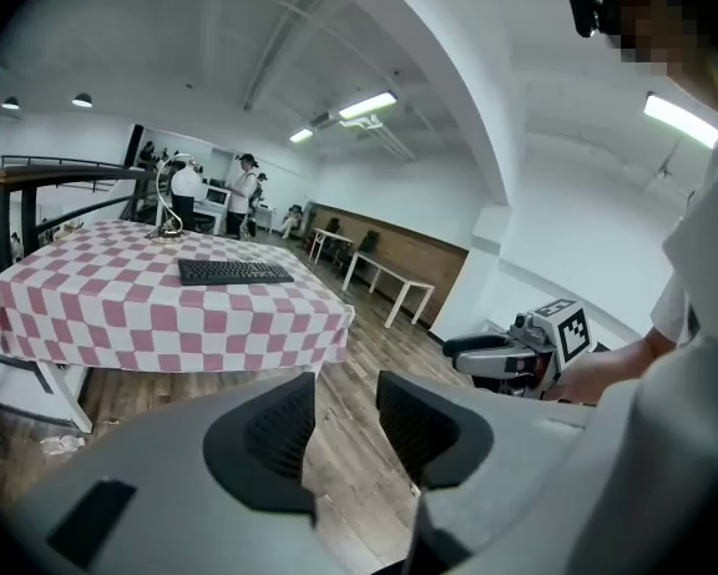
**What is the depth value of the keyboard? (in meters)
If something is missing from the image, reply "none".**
0.6 meters

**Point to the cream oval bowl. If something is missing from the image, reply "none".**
none

